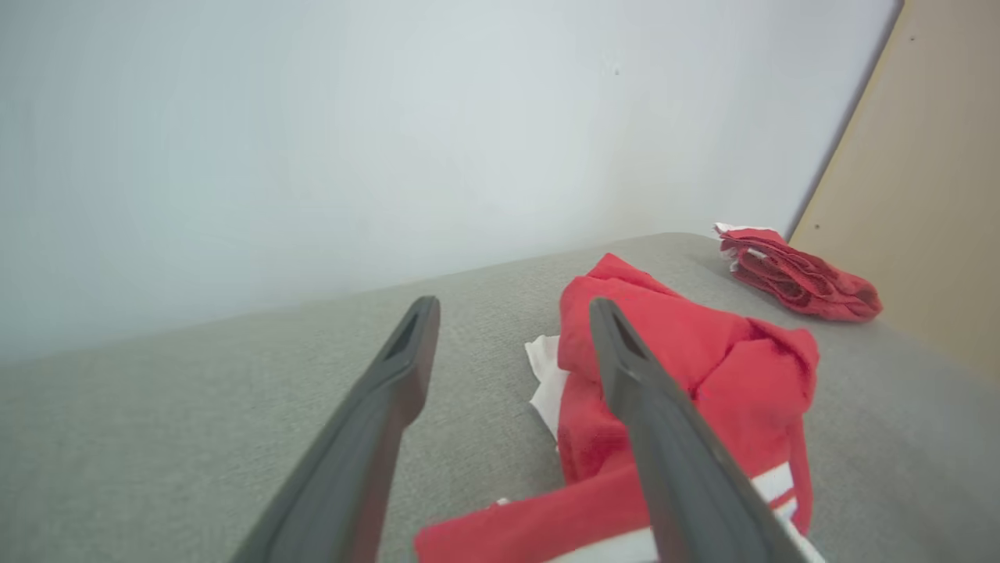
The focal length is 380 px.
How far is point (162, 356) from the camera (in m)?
0.25
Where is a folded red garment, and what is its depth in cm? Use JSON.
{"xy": [797, 269], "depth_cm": 37.4}
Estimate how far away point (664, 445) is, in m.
0.06
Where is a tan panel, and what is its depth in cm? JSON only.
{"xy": [921, 196], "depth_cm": 84.8}
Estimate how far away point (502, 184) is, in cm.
56.0
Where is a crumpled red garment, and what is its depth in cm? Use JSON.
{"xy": [703, 352], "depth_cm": 16.0}
